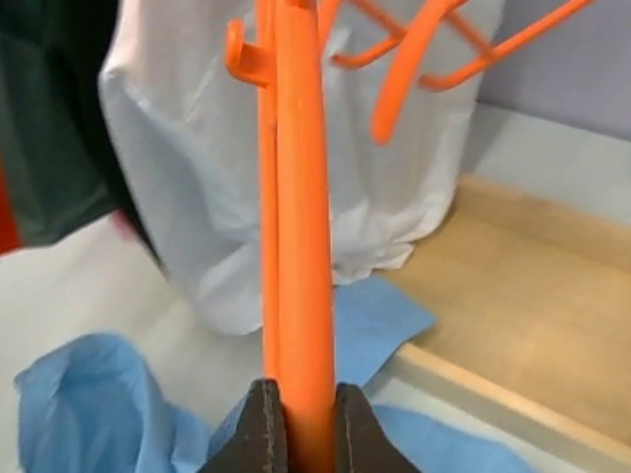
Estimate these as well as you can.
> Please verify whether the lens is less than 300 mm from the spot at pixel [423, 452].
No
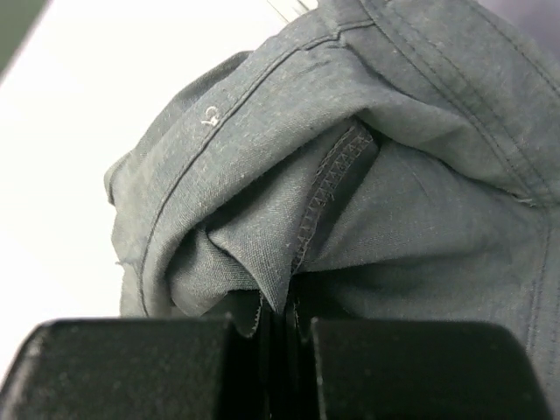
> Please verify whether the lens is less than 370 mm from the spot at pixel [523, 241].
Yes
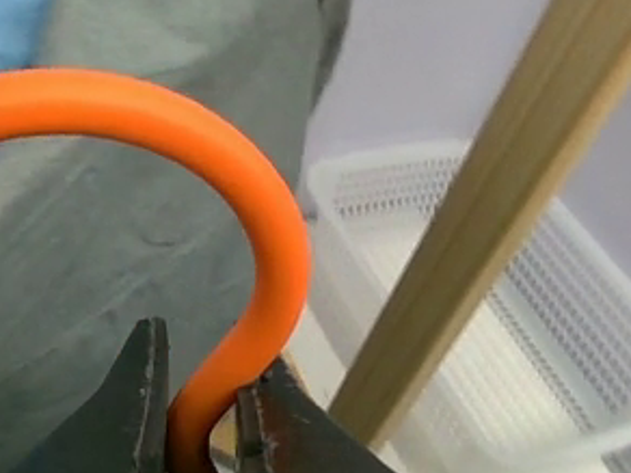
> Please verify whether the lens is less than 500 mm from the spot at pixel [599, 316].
No
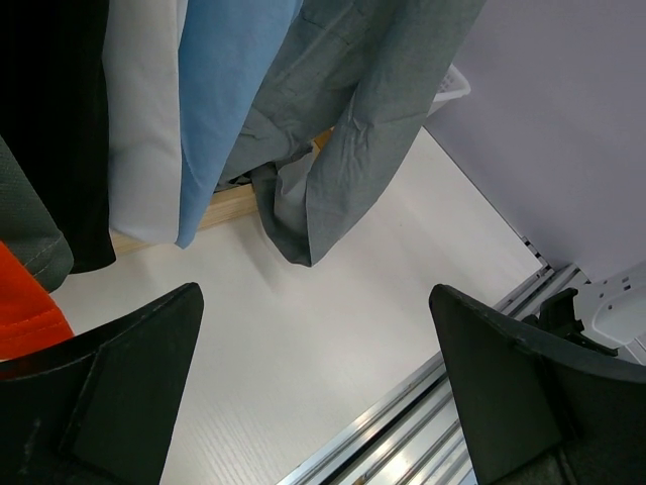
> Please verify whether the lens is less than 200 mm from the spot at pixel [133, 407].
Yes
